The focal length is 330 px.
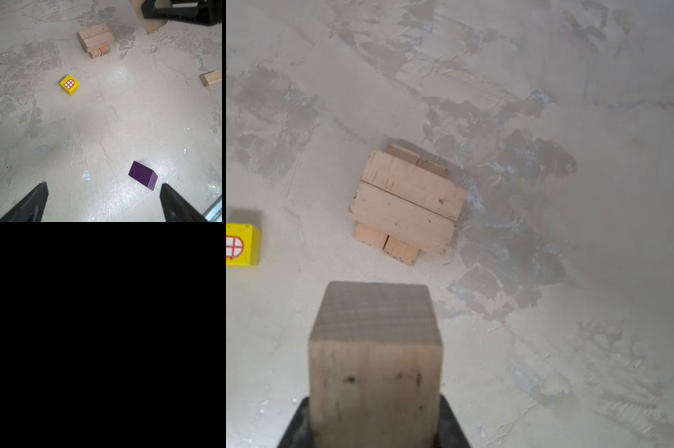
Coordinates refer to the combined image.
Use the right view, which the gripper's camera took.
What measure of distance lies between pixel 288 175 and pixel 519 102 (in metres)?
0.201

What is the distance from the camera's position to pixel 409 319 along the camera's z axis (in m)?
0.079

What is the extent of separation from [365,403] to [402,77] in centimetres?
26.5

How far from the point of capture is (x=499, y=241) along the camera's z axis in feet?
0.920

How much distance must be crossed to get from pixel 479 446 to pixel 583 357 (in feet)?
0.323

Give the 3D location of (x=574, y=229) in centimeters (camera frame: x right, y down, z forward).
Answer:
(9.3, 0.4, 29.6)

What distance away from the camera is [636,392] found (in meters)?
0.285

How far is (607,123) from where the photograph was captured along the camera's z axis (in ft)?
1.051

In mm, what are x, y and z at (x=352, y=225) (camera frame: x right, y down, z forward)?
(-77, 1, 255)

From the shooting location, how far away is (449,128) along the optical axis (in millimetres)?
288

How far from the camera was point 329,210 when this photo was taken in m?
0.252

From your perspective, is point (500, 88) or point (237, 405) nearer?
point (237, 405)

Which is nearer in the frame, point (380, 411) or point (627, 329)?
point (380, 411)

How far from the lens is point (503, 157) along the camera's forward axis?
11.56 inches

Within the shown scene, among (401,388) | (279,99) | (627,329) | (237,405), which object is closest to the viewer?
(401,388)

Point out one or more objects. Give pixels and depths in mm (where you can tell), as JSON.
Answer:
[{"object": "wood block tower", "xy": [406, 205], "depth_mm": 238}, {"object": "tan brick", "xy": [376, 365], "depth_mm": 69}, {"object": "yellow window cube", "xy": [235, 245]}]

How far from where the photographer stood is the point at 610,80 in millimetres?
329
